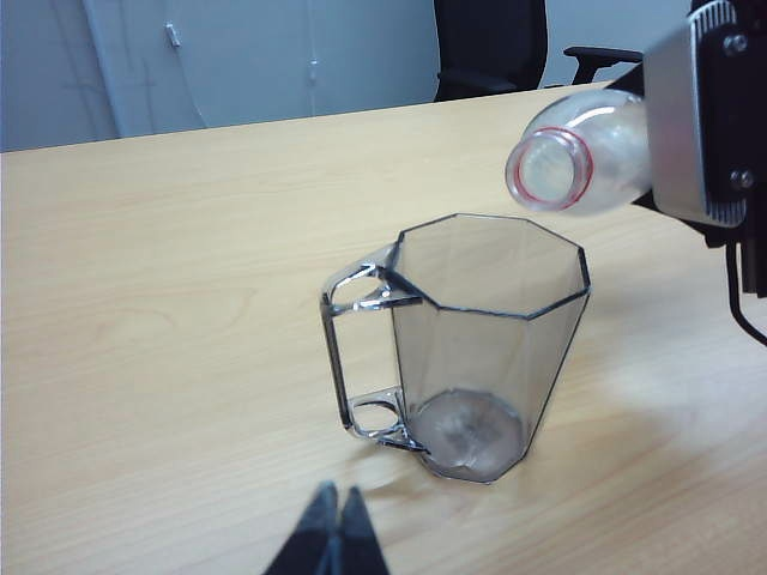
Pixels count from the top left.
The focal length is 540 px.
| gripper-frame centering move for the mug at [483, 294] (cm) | right 5 and down 5 |
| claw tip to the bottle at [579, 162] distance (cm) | 17 |
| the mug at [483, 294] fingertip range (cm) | 17 |
